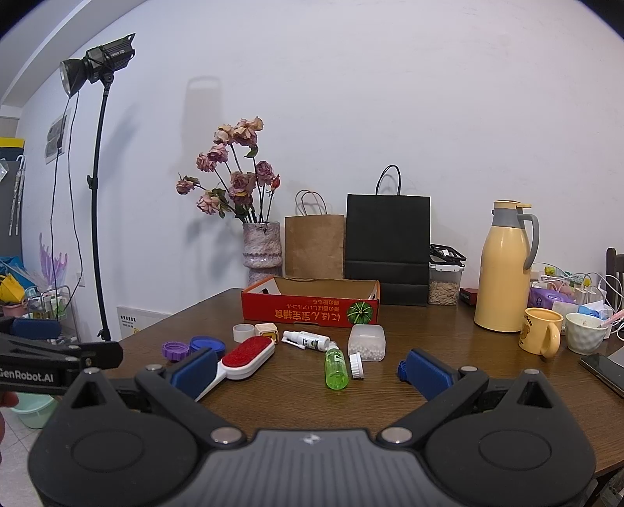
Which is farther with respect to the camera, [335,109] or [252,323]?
[335,109]

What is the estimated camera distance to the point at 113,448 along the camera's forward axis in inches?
1.64

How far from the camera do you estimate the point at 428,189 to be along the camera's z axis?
0.86 m

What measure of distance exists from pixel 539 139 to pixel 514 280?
2.131 feet

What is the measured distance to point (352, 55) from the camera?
0.82 metres

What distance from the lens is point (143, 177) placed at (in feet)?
3.62

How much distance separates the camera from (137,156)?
43.13 inches

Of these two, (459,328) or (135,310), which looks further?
(135,310)

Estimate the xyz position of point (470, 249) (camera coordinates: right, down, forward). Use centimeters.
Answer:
(52.7, -10.7, 86.8)

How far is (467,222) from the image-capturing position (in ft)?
2.80

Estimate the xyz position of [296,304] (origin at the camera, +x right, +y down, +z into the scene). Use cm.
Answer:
(-3.8, 5.3, 66.1)

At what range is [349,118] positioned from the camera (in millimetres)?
874

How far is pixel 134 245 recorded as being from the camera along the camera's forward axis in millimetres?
1180

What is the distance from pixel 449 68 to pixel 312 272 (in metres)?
0.90

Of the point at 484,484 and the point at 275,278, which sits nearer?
the point at 484,484

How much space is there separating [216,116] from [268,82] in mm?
247

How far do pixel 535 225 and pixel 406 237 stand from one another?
38.3 centimetres

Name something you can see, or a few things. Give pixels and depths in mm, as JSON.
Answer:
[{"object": "green bottle", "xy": [336, 369], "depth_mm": 400}]
